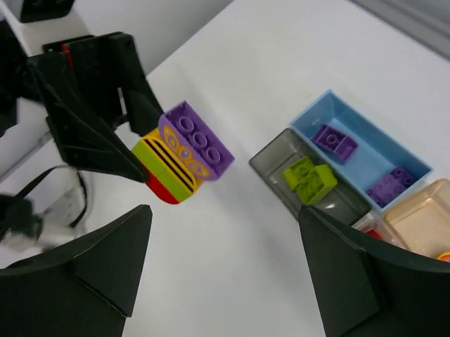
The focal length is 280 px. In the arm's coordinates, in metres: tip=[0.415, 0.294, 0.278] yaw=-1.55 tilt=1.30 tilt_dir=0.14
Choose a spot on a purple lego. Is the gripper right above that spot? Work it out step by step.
Purple lego: pixel (328, 138)
Going straight down, the gripper lands at: (306, 262)
Offset right in the image ≈ 0.057 m
Offset up in the image ≈ 0.161 m
Image right, in the arm's axes = (cos(yaw), sin(yaw)) = (cos(-1.55), sin(-1.55)) = (0.021, -1.000)
Image up, in the arm's axes = (-sin(yaw), cos(yaw)) = (1.000, 0.021)
Move = offset right × image right + offset up × image up = 0.057 × (0.021, -1.000) + 0.161 × (1.000, 0.021) = (0.162, -0.054) m
Target = tip + move = (0.415, 0.294) + (0.162, -0.054) = (0.577, 0.240) m
Distance to move = √(0.162² + (-0.054)²) = 0.171 m
Lined up (within 0.02 m)? 0.171 ≥ 0.02, so no
